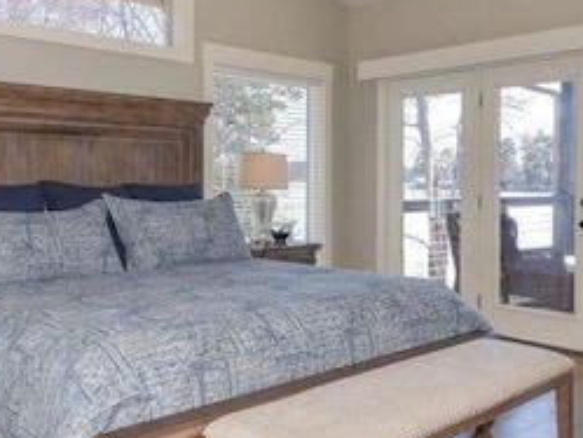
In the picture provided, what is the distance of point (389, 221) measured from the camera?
19.5ft

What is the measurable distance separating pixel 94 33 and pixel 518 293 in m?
3.56

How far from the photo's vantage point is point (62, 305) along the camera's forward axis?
249 centimetres

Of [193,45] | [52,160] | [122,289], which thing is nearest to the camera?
[122,289]

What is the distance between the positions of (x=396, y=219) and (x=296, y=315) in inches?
136

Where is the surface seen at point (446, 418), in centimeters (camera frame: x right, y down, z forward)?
(48, 63, 223)

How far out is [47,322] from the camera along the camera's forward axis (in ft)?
7.41

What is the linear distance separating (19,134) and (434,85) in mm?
3278

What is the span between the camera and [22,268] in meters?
3.05

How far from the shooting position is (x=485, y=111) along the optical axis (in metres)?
5.28

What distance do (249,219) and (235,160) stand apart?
48 cm

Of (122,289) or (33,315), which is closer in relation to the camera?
(33,315)

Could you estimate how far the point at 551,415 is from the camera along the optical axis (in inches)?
144

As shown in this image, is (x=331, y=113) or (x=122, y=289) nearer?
(x=122, y=289)

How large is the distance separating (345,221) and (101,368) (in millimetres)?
4337

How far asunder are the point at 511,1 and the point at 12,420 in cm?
448

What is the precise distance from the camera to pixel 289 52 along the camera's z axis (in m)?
5.54

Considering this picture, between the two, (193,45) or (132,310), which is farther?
(193,45)

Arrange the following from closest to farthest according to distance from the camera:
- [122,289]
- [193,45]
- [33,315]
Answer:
[33,315] → [122,289] → [193,45]

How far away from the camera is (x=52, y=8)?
13.6ft

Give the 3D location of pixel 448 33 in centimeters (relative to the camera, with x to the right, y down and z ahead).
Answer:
(120, -145, 543)

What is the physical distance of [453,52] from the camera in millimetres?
5283

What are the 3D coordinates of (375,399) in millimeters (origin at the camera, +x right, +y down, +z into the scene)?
(256, 566, 2190)
